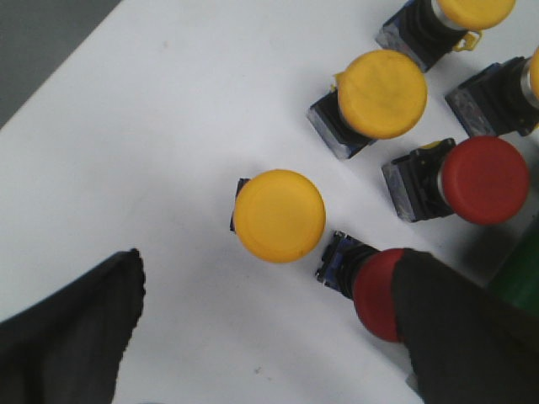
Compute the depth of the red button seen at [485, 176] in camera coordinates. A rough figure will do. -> Approximately 18 centimeters.
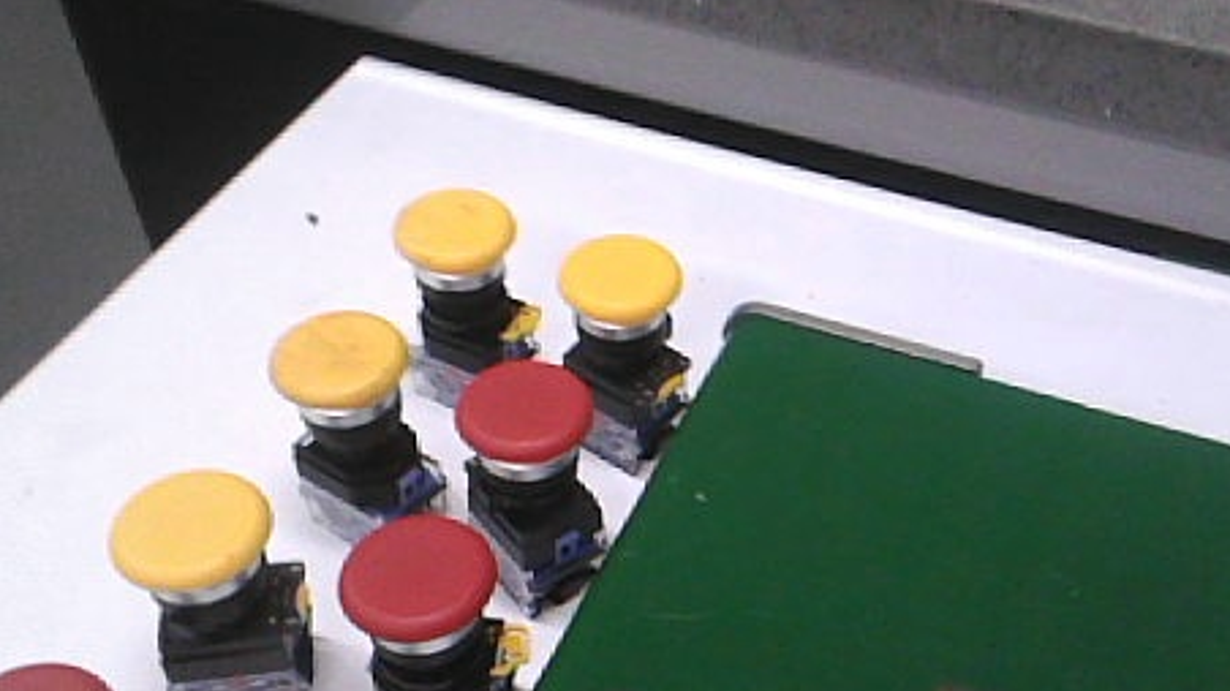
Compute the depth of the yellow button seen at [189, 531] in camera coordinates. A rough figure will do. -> Approximately 34 centimeters.
